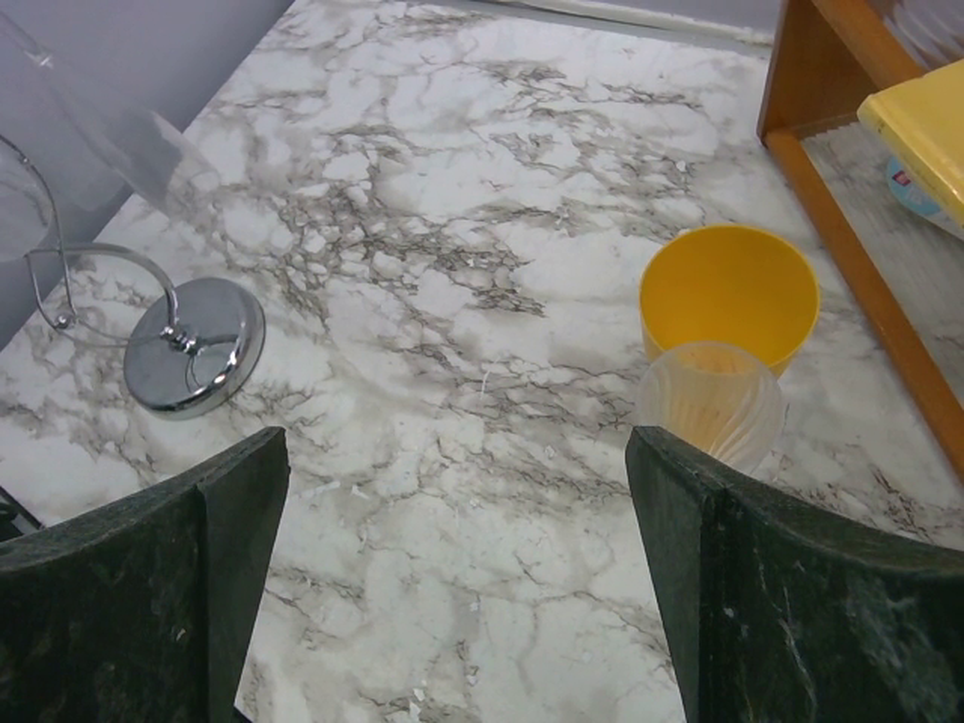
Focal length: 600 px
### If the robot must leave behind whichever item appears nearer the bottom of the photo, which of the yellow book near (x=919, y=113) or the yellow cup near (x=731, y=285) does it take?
the yellow book

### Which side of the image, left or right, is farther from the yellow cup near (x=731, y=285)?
left

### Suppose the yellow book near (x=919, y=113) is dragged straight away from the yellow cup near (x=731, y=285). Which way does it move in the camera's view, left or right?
right

